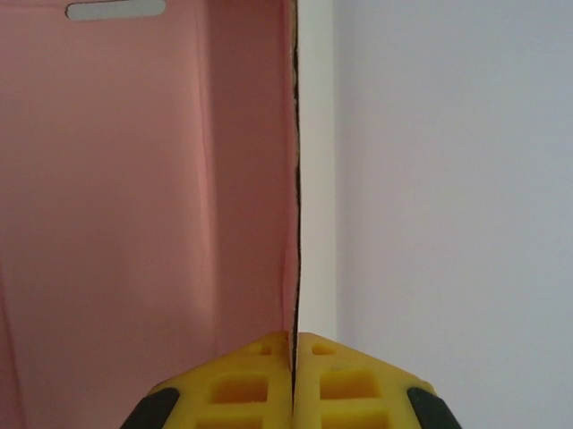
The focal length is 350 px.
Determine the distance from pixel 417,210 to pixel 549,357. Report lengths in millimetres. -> ~249 millimetres
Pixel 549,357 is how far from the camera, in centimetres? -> ~44.7 centimetres
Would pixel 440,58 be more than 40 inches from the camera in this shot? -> no
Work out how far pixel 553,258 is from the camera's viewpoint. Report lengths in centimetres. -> ~43.0 centimetres
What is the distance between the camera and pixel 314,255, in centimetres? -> ~41.3 centimetres
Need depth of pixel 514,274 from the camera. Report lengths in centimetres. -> ~45.2 centimetres
